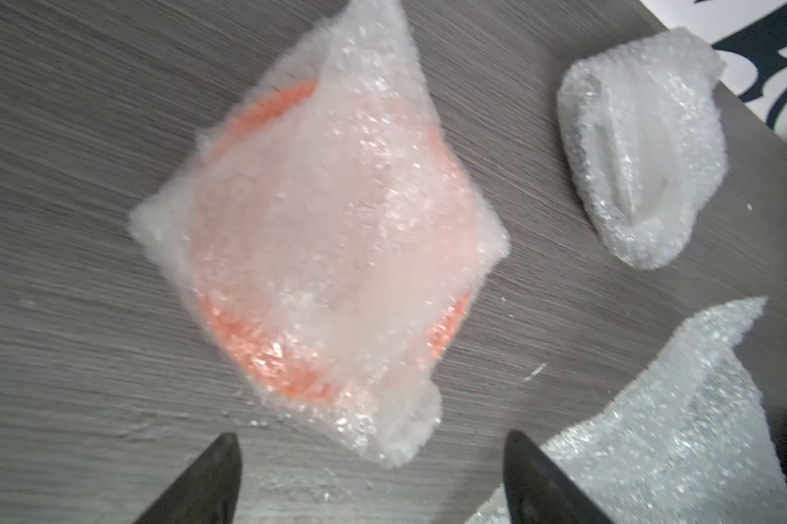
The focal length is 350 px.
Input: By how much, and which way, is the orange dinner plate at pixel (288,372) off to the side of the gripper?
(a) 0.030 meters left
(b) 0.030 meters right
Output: a
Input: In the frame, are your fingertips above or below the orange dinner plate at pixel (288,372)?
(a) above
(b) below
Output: b
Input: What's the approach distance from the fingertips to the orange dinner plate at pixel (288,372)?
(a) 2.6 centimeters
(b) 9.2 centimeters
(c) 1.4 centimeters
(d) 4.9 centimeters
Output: d
